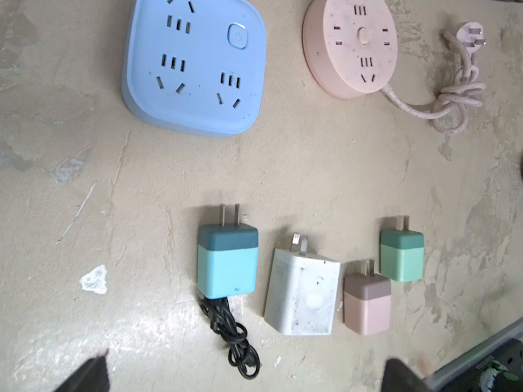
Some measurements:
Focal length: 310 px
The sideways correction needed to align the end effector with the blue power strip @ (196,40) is 3 centimetres to the left.
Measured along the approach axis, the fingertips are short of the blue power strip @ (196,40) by 15 centimetres.
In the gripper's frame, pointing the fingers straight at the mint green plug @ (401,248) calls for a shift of 16 centimetres to the right and 14 centimetres down.
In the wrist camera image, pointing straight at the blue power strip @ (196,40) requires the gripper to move up.
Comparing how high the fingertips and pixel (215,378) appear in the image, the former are higher.
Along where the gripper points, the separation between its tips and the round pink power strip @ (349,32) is 24 centimetres.
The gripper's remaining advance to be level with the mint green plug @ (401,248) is 18 centimetres.
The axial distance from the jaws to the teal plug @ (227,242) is 11 centimetres.
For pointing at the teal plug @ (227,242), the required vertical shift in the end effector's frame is down.
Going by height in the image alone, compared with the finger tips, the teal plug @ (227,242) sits higher.
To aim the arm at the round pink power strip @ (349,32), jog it 9 centimetres to the right and 5 centimetres up.
